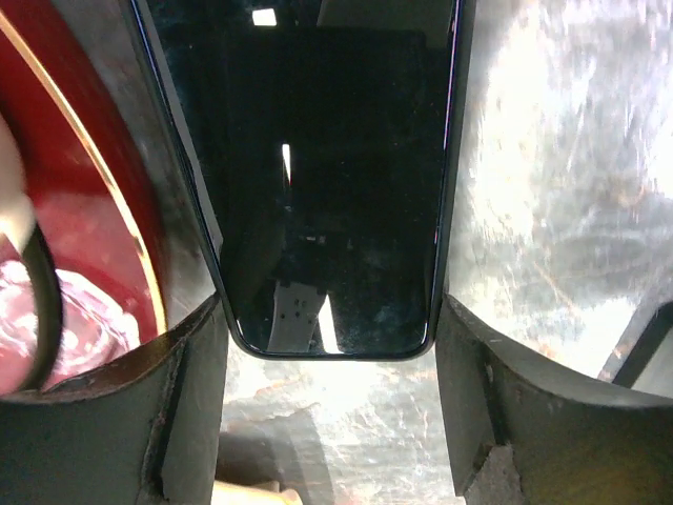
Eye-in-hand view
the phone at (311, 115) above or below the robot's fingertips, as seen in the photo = Above.
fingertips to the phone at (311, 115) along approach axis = 12 millimeters.
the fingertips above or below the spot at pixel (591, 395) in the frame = Above.
